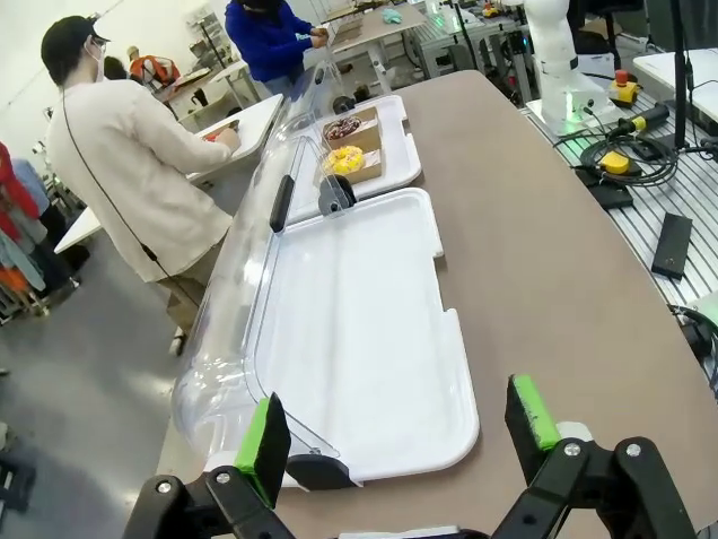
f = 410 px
**How much is the distance from the point at column 420, row 357 to the point at column 662, row 411? (Unit: centimetres) Round it. Leave out the unit.**
27

**Give me the range from the camera to the point at column 81, row 377. (Unit: centimetres) Round it. Leave out the unit.**
216

**Tell me the distance from the viewpoint to the point at column 98, row 354. (Unit: centimetres) Round it. Leave out the unit.**
227

**Estimate the distance that separates the point at column 98, row 354 and the point at column 650, row 484. (Unit: centimetres) Round it. Leave out the unit.**
287

**Give me the range from the camera to the point at column 662, row 411. (Unit: centimetres) Round it. Leave out the unit.**
30

**Please tell me the depth of the point at column 300, row 141 as seen from the camera. (Unit: centimetres) Round it. Leave out the unit.**
56

**Compare the point at column 650, row 484 with the point at column 420, row 357: which one is closer to the camera?**
point at column 650, row 484

